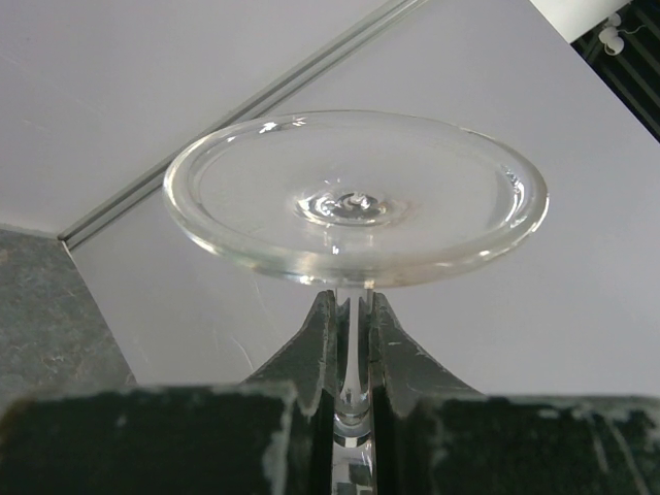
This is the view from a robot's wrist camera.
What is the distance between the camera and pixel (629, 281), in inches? 25.7in.
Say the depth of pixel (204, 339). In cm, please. 79.3cm.
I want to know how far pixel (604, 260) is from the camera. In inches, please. 26.2in.
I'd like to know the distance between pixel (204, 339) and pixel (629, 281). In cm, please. 70.5cm.
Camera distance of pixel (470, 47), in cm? 76.3cm.
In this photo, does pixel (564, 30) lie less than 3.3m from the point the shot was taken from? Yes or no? Yes.
